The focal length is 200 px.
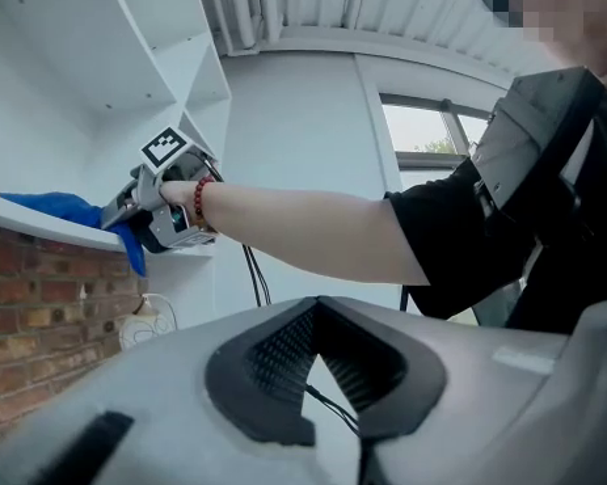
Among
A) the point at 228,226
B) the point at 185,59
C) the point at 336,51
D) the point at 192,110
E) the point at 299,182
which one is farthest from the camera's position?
the point at 336,51

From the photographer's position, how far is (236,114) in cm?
99.8

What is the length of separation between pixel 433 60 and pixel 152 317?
2.288m

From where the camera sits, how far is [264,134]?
0.990 metres

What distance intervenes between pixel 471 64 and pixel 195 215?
98.75 inches

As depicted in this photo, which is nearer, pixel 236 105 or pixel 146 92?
pixel 146 92

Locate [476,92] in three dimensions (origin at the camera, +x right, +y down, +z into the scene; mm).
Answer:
(1782, -1437, 1228)

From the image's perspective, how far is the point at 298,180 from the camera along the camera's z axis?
97.0 centimetres

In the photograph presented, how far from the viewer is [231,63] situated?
1051 millimetres

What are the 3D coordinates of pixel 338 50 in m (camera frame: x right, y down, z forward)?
(0.259, -1.407, 1.030)

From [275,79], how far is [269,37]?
0.924ft

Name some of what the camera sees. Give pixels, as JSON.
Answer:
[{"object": "cloth", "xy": [58, 210]}]

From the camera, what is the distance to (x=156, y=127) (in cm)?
32.3

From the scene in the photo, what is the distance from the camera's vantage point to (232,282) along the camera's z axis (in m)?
0.909

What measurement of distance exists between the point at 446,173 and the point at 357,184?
3.223 feet

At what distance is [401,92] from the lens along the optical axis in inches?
53.06

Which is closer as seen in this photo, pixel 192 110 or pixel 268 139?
pixel 192 110

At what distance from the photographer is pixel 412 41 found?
1003 millimetres
